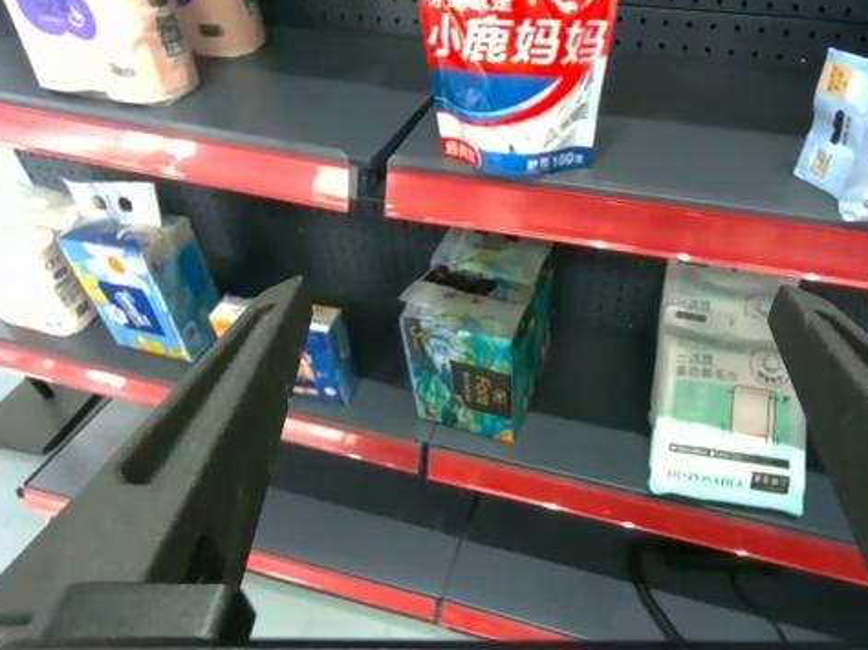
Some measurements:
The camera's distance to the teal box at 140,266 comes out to 72.6 cm.
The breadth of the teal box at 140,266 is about 14.7 cm.
